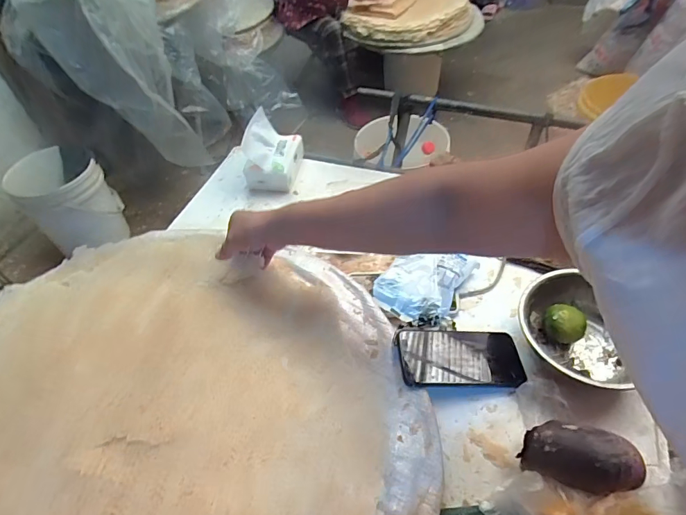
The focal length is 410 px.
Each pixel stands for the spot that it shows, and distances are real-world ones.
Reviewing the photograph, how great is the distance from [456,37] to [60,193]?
1678 millimetres

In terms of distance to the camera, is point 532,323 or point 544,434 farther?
point 532,323

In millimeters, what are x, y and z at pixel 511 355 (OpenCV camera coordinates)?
(222, 129, 545)

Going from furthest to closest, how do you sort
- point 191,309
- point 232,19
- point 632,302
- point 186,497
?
point 232,19
point 191,309
point 186,497
point 632,302

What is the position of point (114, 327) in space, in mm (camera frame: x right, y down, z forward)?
(-324, 100, 578)

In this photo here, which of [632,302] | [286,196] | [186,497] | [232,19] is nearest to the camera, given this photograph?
[632,302]

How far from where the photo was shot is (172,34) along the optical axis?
4.925ft

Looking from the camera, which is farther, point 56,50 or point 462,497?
point 56,50

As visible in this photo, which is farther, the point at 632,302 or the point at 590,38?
the point at 590,38

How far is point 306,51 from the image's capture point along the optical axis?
210.6 cm

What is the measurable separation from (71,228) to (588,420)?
5.401 feet

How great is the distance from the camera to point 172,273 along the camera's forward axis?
625 millimetres

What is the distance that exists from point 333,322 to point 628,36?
7.416 feet

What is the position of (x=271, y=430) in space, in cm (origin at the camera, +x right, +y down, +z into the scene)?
(-8.2, 19.7, 46.6)

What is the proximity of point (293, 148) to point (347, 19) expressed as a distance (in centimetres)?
130.5

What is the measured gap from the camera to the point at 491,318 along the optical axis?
1.949ft

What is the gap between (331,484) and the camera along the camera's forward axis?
1.391 ft

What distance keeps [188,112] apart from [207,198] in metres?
1.016

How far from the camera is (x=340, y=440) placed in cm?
45.2

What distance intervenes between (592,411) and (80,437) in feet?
1.986

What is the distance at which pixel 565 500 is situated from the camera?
0.422 metres

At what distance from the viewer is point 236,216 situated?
544mm

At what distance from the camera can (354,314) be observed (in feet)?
1.898
